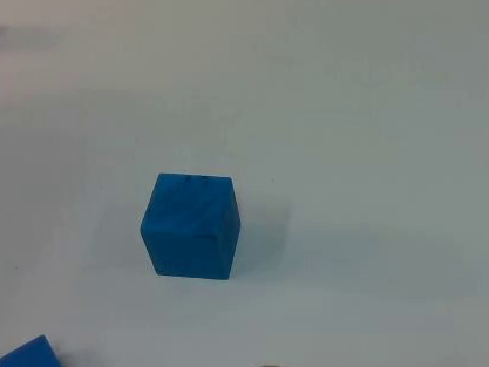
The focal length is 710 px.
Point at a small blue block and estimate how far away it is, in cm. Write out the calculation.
Position in the image: (190, 225)
Endpoints: (187, 275), (194, 175)
Span in the image = √((194 - 187)² + (275 - 175)²) = 100 px
True span ≈ 6.6 cm
Depth = focal length · true span / span in the image = 710 · 6.6 / 100 = 46.9 cm
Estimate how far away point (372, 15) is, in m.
0.656
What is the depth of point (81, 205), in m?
0.520
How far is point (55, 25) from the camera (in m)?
0.666
